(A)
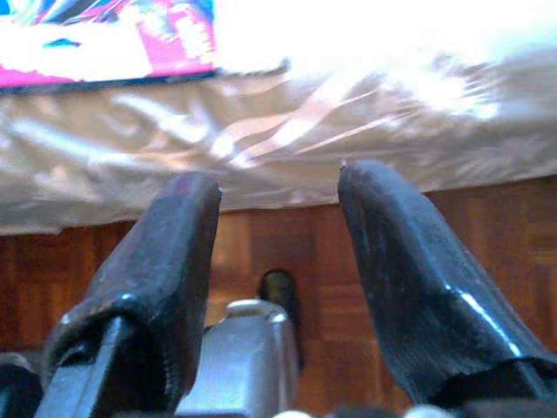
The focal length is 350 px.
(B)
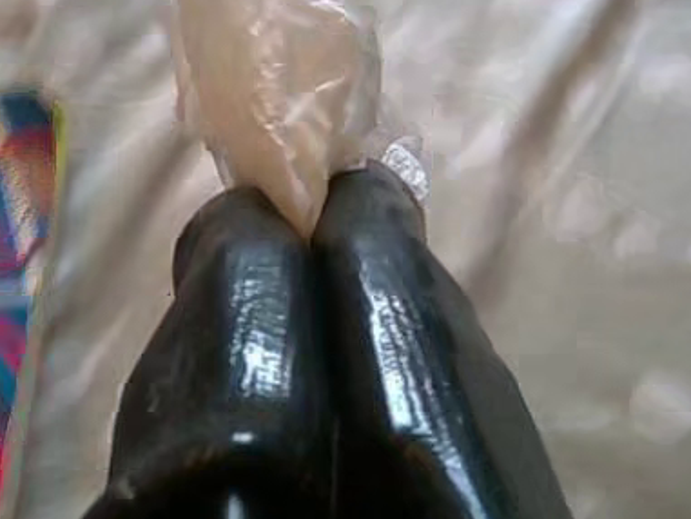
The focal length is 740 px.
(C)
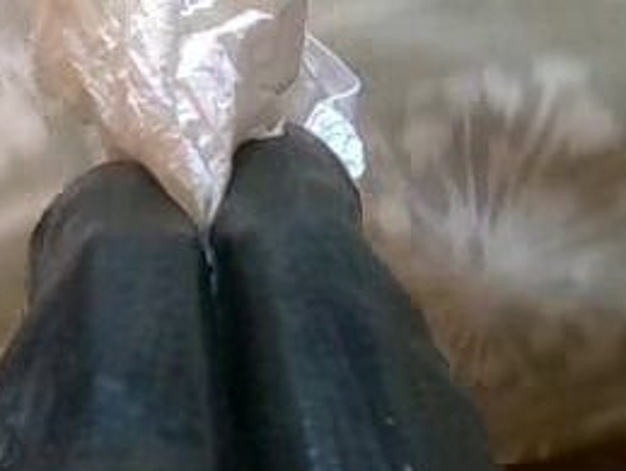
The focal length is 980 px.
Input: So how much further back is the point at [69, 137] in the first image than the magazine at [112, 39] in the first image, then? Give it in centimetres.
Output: roughly 3.8 cm
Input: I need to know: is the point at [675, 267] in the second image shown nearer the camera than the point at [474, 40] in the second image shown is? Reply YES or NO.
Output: YES
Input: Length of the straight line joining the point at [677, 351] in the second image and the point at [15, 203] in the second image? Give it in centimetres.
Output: roughly 22.5 cm
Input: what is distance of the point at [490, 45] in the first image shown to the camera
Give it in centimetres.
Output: roughly 23.8 cm
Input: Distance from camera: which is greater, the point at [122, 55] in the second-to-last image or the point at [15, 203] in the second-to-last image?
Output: the point at [122, 55] in the second-to-last image
